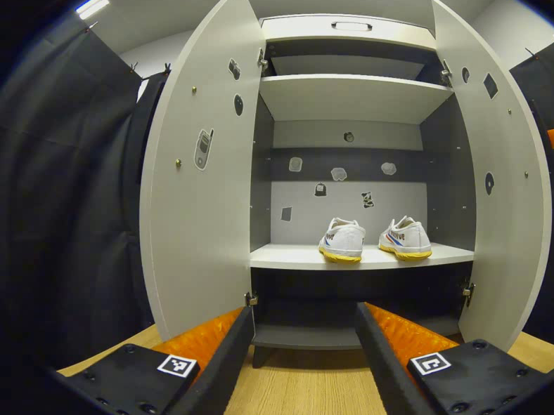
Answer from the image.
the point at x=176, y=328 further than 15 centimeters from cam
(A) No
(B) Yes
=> (B) Yes
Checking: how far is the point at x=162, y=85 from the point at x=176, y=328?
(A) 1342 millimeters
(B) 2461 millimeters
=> (A) 1342 millimeters
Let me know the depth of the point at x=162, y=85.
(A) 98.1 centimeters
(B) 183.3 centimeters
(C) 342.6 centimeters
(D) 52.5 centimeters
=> (A) 98.1 centimeters
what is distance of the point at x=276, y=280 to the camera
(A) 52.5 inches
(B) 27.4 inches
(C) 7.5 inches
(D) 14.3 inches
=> (B) 27.4 inches
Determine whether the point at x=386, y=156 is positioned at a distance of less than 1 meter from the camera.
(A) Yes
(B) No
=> (A) Yes
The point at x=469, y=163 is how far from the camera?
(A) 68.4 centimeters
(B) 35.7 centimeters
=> (B) 35.7 centimeters
